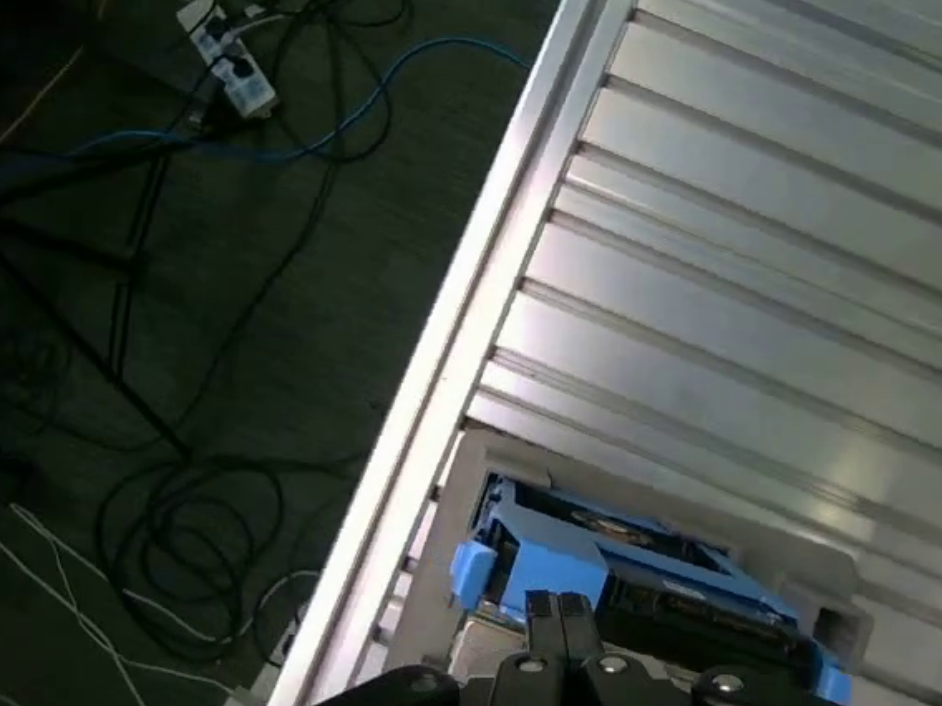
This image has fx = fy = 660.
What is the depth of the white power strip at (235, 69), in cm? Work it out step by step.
Physical size ≈ 24.1 cm
Opposite edges: (191, 2), (265, 115)
Apparent size = √((265 − 191)² + (115 − 2)²) = 135 px
Depth = focal length × physical size / apparent size = 660 × 24.1 / 135 = 117.8 cm
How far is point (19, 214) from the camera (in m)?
1.167
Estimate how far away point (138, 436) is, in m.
1.180
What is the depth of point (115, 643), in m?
1.179
